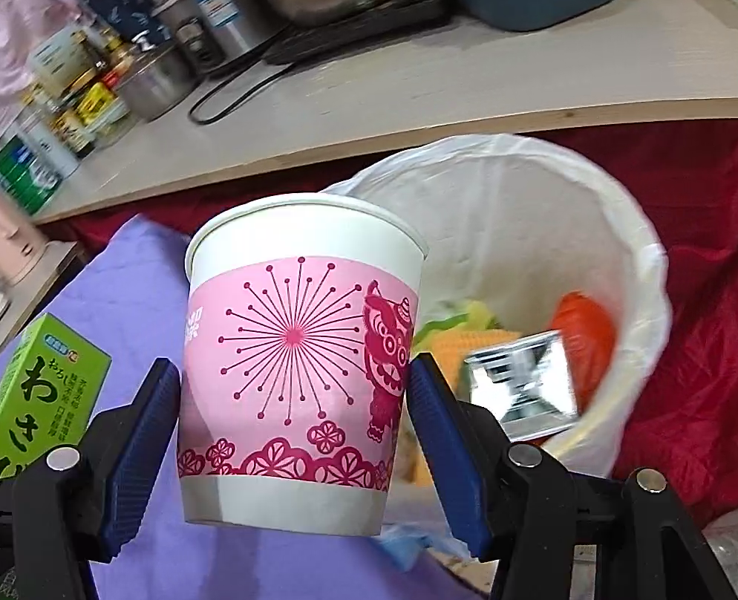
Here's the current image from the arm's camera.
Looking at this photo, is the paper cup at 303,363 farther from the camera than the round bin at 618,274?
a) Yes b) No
b

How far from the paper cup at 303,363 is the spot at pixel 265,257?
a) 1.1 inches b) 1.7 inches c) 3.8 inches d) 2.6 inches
a

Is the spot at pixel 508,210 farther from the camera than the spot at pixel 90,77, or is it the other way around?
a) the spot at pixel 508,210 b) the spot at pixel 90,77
b

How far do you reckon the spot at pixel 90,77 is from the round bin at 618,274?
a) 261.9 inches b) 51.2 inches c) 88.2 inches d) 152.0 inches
b

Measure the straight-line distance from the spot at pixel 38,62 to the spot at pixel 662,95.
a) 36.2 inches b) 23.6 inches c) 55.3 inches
c

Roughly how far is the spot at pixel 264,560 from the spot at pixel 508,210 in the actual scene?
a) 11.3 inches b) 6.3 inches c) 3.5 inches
a

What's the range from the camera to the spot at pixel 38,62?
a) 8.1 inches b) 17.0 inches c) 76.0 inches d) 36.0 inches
d

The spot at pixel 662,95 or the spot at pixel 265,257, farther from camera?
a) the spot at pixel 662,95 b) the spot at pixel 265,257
a

